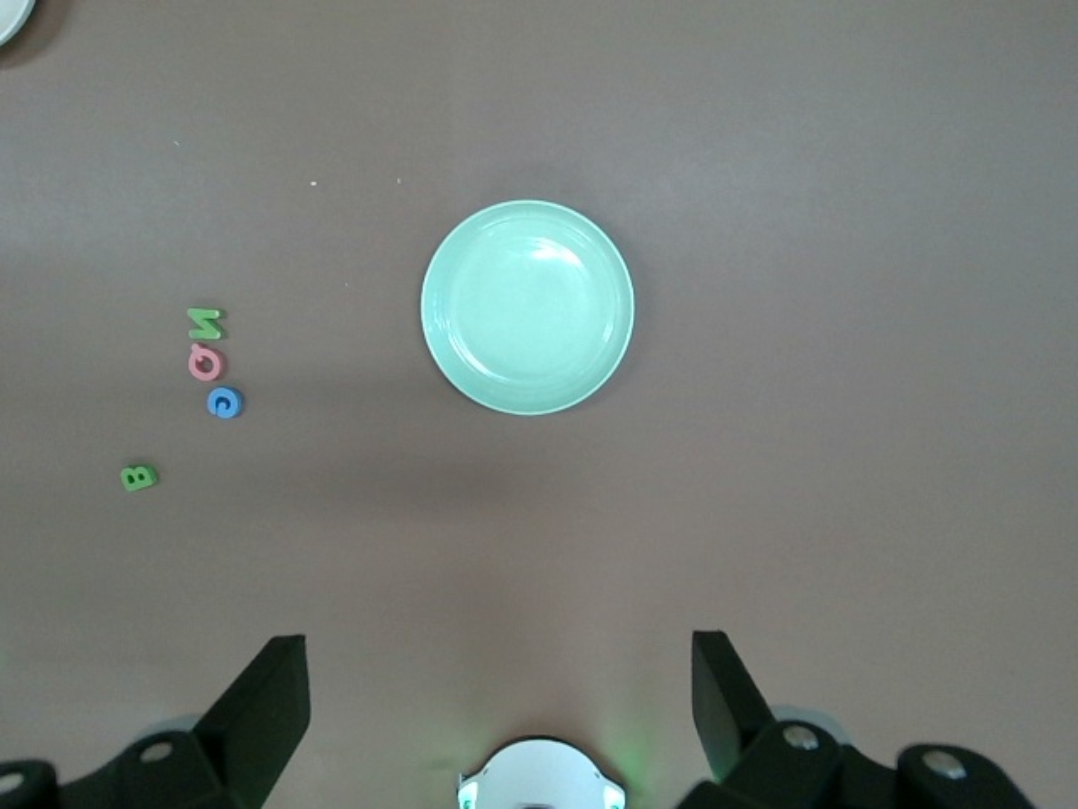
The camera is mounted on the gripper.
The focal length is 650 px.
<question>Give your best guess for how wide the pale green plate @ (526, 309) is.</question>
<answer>Approximately 19.7 cm.</answer>
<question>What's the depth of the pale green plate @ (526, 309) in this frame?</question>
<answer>I'd say 62.5 cm.</answer>
